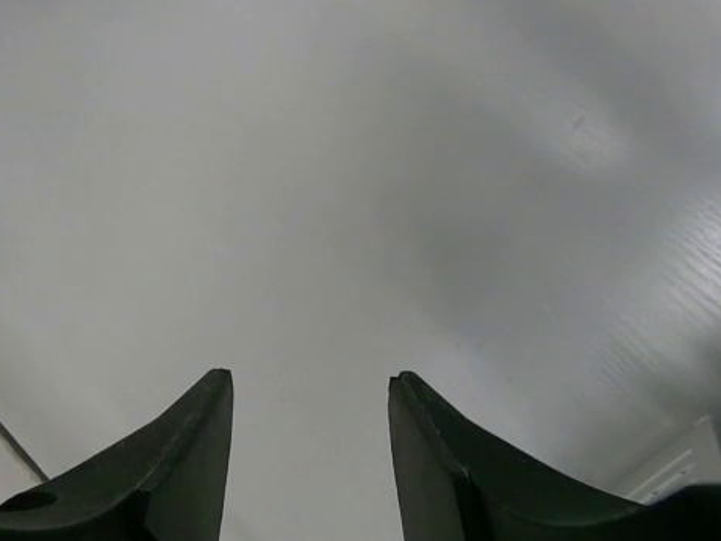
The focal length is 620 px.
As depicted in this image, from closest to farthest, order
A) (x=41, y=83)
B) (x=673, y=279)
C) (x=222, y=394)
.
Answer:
(x=222, y=394), (x=673, y=279), (x=41, y=83)

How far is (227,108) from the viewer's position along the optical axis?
35.7cm

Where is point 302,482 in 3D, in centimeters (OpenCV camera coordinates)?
(-3.7, 13.6, 38.7)

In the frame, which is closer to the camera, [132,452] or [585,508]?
[585,508]

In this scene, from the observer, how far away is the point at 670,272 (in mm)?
286

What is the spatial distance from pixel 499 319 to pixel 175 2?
0.26 meters

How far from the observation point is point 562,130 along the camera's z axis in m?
0.29

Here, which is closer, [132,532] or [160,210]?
[132,532]

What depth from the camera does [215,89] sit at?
35.8cm

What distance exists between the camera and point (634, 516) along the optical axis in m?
0.04

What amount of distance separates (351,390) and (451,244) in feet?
0.35

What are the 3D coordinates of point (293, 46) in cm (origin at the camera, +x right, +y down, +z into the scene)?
(-3.7, -12.1, 33.5)

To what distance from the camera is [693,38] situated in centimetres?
26.7

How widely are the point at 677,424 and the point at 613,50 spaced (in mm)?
175

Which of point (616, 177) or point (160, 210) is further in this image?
point (160, 210)

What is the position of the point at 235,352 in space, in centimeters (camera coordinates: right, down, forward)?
(-8.0, 5.3, 38.8)

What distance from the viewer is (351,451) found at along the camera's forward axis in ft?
1.21

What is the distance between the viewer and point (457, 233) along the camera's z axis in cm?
32.0

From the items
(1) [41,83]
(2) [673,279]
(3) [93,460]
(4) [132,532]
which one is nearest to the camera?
(4) [132,532]

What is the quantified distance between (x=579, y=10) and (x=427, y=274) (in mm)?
141

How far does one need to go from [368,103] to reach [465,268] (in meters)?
0.10

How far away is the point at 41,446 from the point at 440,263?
1.226 feet

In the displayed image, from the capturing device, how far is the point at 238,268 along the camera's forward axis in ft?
1.23
